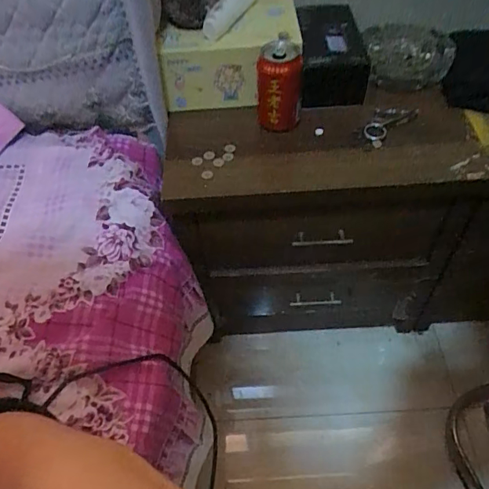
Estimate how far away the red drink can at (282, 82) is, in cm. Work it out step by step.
Opposite edges: (279, 32), (279, 132)
True size ≈ 14.1 cm
Size in the image = 132 - 32 = 100 px
Focal length ≈ 450 px
Depth = focal length · true size / size in the image = 450 · 14.1 / 100 = 63.5 cm
